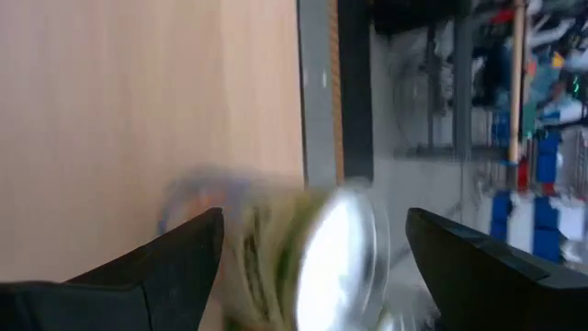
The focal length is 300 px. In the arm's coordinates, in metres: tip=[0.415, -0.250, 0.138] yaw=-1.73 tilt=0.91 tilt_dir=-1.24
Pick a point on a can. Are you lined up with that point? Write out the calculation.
Can: pixel (303, 275)
Where the gripper would land if lowered vertically: (317, 217)
Offset right in the image ≈ -0.007 m
Offset up in the image ≈ -0.019 m
Image right, in the arm's axes = (cos(yaw), sin(yaw)) = (cos(-1.73), sin(-1.73)) = (-0.159, -0.987)
Image up, in the arm's axes = (-sin(yaw), cos(yaw)) = (0.987, -0.159)
Move = offset right × image right + offset up × image up = -0.007 × (-0.159, -0.987) + (-0.019) × (0.987, -0.159) = (-0.018, 0.010) m
New position = tip + move = (0.415, -0.250) + (-0.018, 0.010) = (0.397, -0.240) m
Distance to move = √((-0.018)² + 0.010²) = 0.021 m
Lined up (within 0.02 m)? 0.021 ≥ 0.02, so no
